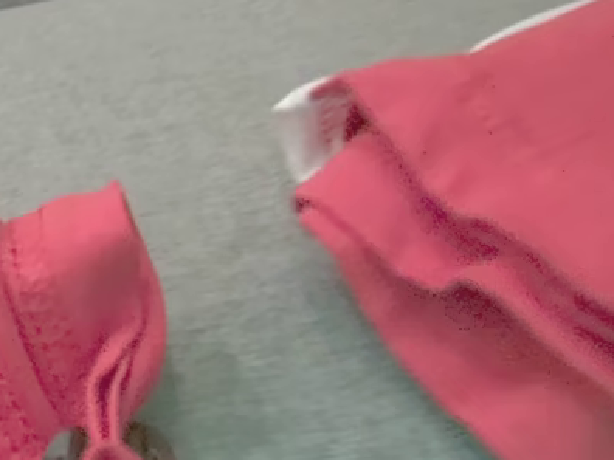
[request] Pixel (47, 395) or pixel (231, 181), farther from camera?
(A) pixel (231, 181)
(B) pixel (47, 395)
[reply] A
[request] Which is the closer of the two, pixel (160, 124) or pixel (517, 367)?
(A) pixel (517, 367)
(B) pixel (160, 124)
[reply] A
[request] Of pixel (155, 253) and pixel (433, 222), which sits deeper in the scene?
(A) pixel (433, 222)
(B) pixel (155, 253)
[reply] B
